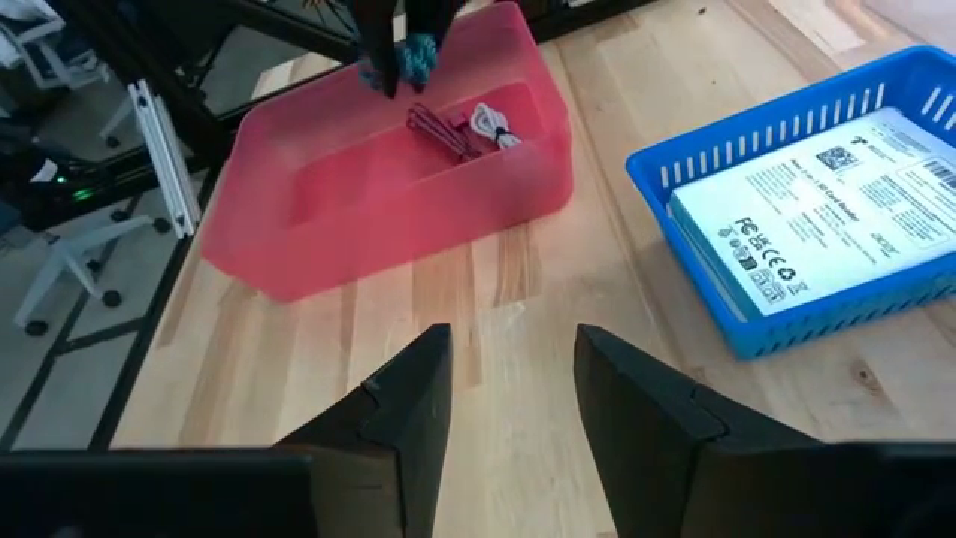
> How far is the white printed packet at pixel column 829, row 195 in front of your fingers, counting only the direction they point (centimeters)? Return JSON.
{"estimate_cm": 12.6}
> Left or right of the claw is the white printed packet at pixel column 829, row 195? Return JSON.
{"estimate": "right"}
